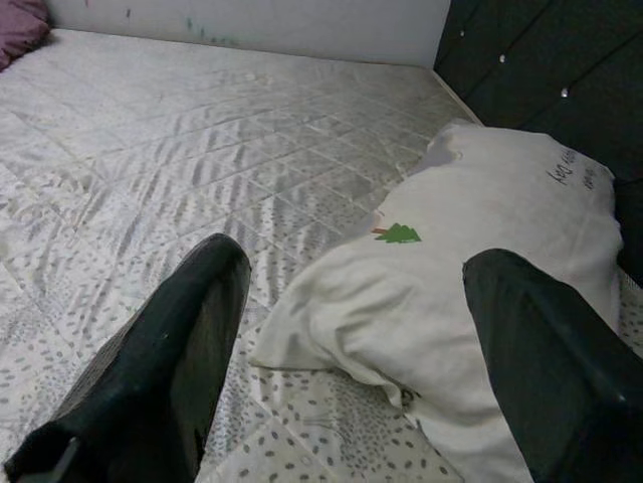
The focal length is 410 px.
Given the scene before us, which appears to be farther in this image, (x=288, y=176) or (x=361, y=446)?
(x=288, y=176)

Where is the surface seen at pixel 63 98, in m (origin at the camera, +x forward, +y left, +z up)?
(0.914, 0.577, 0.311)

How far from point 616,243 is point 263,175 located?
55.5 centimetres

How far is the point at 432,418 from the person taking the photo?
0.408 m

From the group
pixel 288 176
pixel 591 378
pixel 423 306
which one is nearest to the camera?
pixel 591 378

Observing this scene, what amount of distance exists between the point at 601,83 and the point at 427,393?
2.221 feet

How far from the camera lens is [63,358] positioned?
0.437 m

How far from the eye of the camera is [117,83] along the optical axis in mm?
1011

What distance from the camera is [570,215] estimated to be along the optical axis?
19.46 inches

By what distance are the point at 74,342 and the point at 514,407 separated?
0.491 meters

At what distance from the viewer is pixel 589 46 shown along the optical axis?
761 mm

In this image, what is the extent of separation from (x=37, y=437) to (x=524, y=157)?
0.641 meters

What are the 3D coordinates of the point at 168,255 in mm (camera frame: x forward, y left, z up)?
(574, 216, -25)

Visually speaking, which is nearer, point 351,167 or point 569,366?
point 569,366

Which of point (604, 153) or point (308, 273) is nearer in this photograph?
point (308, 273)

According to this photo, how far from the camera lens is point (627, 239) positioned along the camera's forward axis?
26.26 inches

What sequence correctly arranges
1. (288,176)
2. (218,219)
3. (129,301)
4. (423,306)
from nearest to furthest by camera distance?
(423,306) → (129,301) → (218,219) → (288,176)

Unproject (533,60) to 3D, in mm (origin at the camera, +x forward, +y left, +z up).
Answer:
(906, -470, 391)

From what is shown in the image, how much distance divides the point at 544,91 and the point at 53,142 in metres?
0.994

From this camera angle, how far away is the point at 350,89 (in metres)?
1.189

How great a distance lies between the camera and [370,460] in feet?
1.307

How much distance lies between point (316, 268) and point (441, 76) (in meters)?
1.131

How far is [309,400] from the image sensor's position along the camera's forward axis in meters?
0.437
